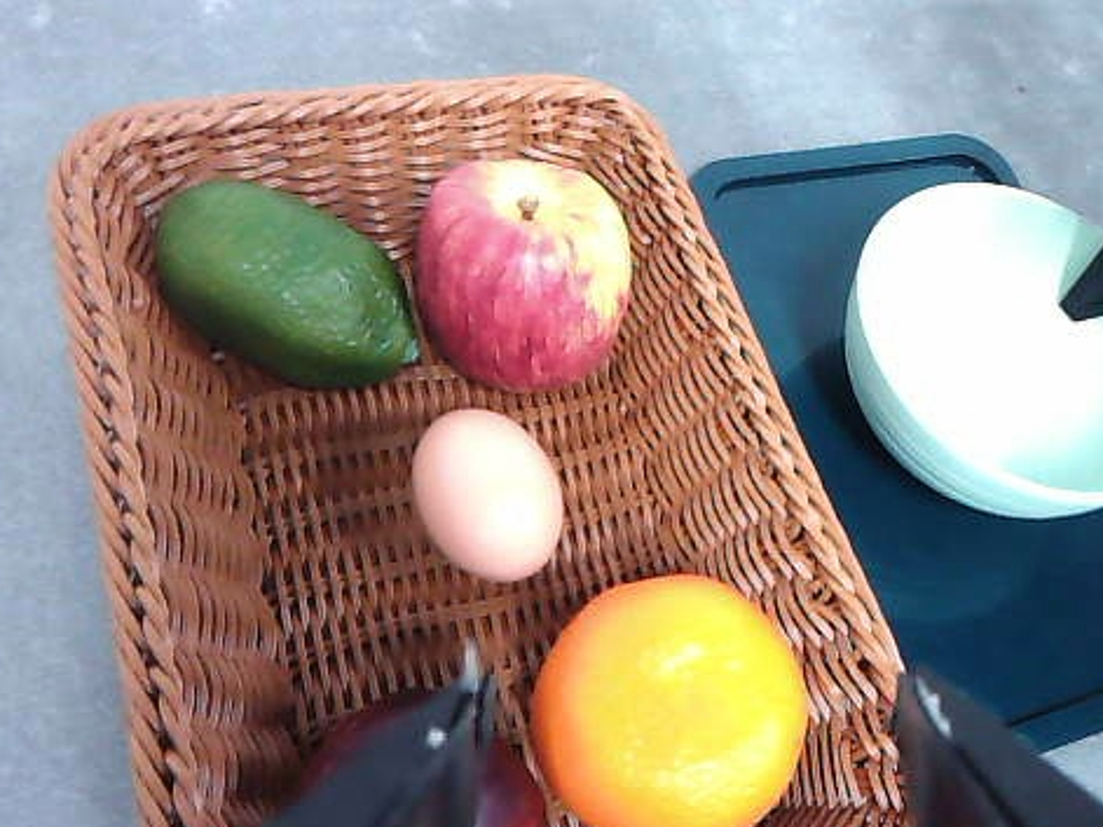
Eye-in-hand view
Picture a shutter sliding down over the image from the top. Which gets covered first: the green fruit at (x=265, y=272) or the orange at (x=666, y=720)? the green fruit
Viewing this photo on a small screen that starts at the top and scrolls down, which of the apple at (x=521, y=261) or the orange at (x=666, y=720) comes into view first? the apple
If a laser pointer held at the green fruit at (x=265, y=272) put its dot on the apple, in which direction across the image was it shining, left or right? right
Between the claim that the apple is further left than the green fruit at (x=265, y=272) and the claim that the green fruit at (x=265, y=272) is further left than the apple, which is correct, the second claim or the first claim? the second claim
